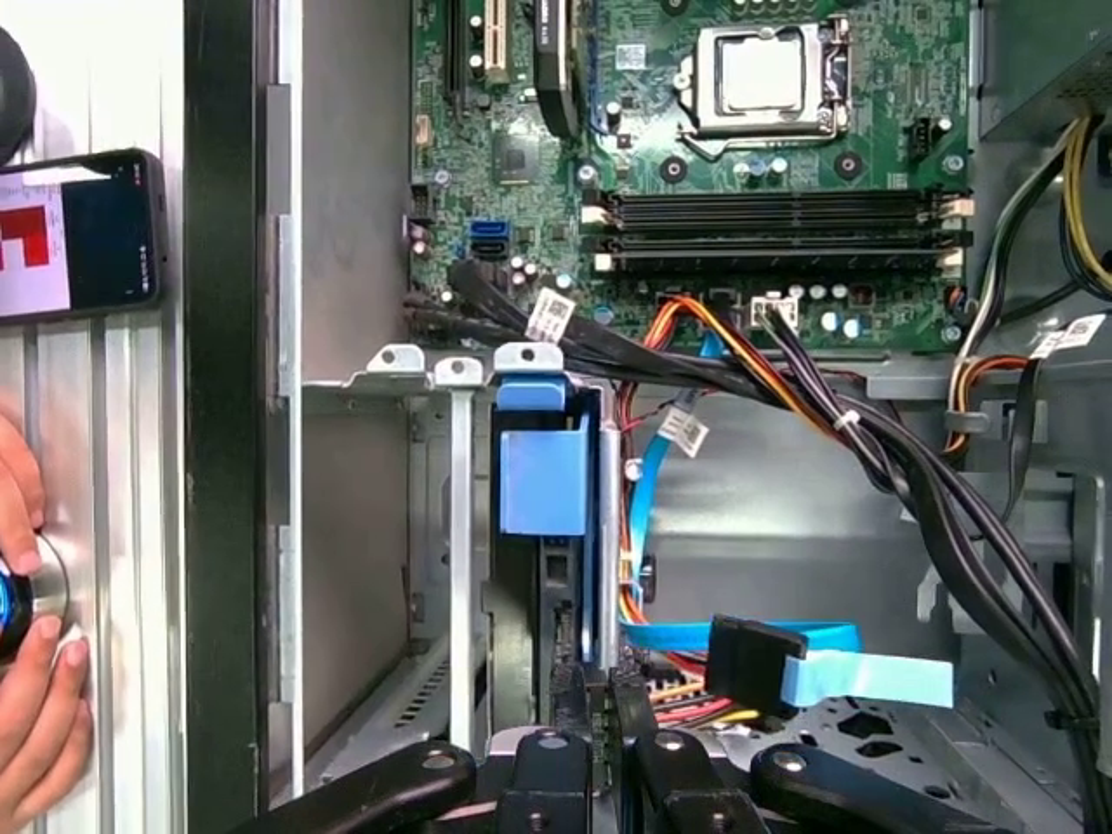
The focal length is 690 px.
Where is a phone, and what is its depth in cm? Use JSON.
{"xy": [82, 218], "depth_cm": 34.3}
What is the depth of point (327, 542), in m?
0.24
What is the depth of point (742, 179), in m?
0.30
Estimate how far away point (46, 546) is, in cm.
36.4
